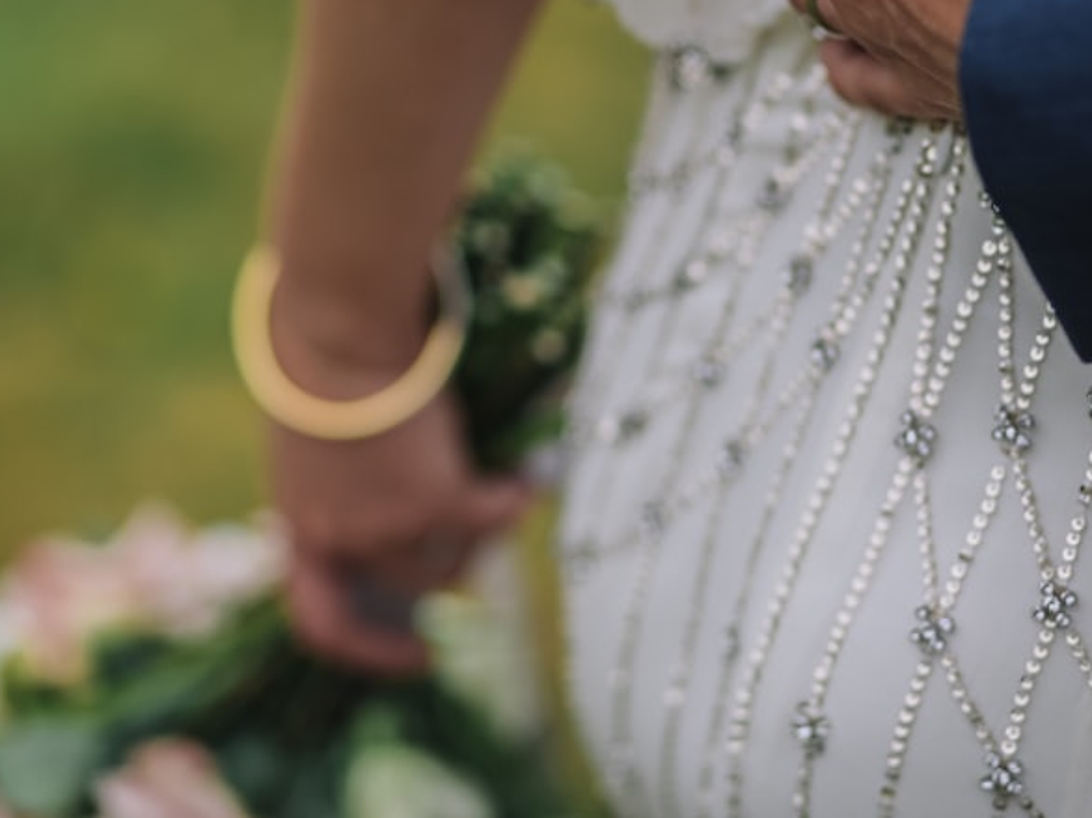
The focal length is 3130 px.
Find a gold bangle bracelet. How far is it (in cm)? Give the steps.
Pixel: (341, 410)
Endpoints: (233, 353), (455, 364)
Size in the image = √((455 - 233)² + (364 - 353)²) = 222 px
Real size ≈ 6.8 cm
Depth = focal length × real size / size in the image = 3130 × 6.8 / 222 = 95.9 cm
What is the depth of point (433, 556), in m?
0.992
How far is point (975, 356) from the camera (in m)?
0.715
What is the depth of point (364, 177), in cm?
89.6
